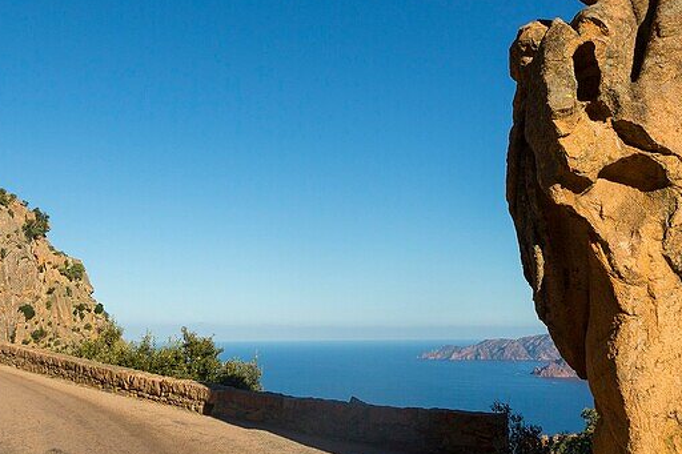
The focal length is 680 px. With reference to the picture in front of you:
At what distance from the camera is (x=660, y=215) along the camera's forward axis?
29.0 ft

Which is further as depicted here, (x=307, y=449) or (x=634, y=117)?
(x=307, y=449)

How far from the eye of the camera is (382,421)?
46.7ft

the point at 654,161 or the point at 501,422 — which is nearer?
the point at 654,161

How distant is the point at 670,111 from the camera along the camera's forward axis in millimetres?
8801

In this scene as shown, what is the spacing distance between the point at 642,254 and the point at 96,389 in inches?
616

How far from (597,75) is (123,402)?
13.6 metres

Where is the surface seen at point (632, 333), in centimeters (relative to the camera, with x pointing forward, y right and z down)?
(861, 342, 121)

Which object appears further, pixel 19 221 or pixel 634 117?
pixel 19 221

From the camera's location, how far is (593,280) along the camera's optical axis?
9.07 metres

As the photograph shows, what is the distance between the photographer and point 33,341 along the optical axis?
6157 centimetres

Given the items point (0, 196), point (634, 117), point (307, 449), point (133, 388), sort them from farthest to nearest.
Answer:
point (0, 196)
point (133, 388)
point (307, 449)
point (634, 117)

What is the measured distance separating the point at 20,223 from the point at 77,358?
5914 centimetres

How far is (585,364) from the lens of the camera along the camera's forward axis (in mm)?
10099

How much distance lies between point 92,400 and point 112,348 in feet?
23.8

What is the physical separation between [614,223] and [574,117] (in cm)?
140

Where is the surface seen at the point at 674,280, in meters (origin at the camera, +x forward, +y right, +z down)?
(8.69, 3.98, 0.58)

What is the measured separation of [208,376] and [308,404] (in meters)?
6.71

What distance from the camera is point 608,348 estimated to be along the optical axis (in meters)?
8.70

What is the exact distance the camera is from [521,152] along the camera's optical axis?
37.0 ft

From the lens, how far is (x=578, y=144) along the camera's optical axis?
8.74m

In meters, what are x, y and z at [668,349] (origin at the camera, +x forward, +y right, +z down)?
(8.57, 3.80, 1.38)

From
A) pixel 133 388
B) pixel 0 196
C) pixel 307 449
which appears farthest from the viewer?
pixel 0 196
